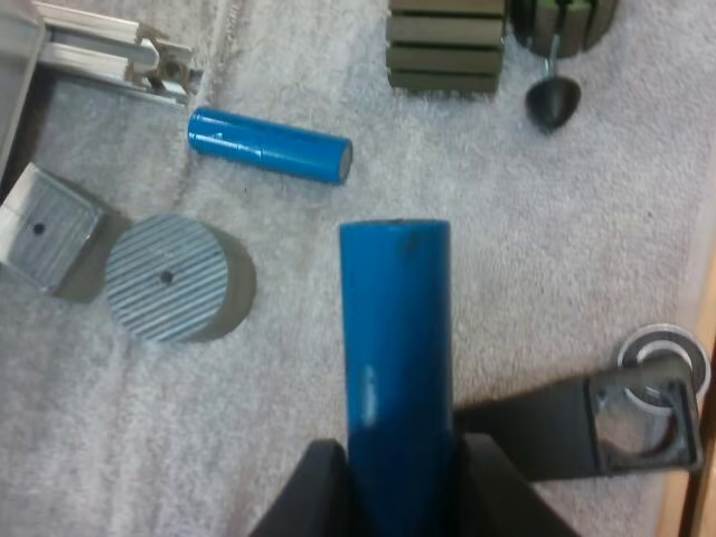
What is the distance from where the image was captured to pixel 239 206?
28.2cm

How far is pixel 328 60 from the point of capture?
280mm

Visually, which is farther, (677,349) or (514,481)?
(677,349)

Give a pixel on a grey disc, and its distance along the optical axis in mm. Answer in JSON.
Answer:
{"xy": [169, 279], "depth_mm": 254}

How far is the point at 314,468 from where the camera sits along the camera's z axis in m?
0.08

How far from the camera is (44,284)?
26.3 cm

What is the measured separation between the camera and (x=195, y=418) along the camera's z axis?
27.7 cm

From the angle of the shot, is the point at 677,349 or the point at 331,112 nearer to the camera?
the point at 677,349

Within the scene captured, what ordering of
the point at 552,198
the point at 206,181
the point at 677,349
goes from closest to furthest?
the point at 677,349 < the point at 552,198 < the point at 206,181

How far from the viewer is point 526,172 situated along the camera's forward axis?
26.2cm

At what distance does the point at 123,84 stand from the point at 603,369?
21.7 cm

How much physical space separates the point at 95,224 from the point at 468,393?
0.15 metres

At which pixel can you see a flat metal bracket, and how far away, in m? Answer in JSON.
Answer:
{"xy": [644, 403], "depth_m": 0.238}

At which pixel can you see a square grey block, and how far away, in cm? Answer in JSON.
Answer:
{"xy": [45, 229], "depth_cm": 26.4}

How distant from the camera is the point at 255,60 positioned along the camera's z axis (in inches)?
11.27

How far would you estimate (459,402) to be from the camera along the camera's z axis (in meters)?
0.26

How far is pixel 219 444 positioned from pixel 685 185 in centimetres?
20.4

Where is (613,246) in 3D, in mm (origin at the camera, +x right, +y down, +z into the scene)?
(89, -13, 253)

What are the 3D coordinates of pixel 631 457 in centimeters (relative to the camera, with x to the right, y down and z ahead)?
(8.9, 6.1, 23.6)

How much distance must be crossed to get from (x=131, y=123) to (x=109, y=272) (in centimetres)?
7.3
